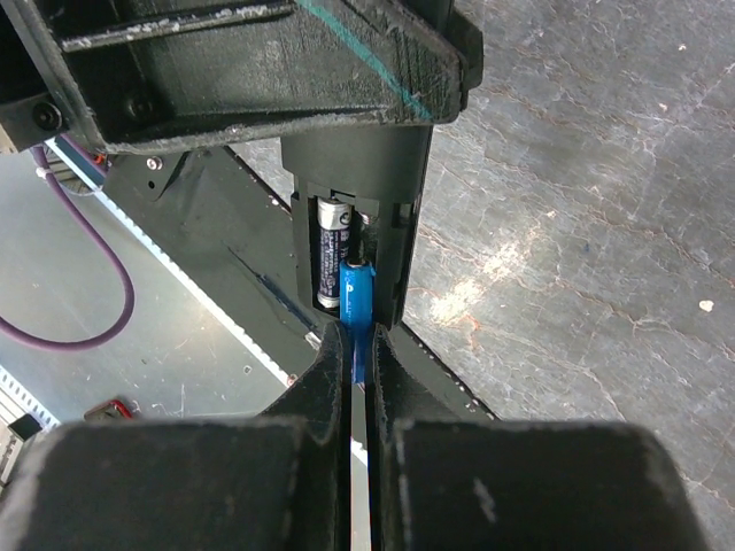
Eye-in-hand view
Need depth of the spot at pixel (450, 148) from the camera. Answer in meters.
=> Roughly 0.264 m from the viewpoint.
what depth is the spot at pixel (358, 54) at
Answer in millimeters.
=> It's 85 mm away.
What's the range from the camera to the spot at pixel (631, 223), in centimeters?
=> 24.5 cm or so.
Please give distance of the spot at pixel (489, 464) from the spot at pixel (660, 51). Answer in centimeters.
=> Roughly 25.3 cm.
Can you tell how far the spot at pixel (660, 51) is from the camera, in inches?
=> 8.3 in, roughly.
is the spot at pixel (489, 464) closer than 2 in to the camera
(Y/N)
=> Y
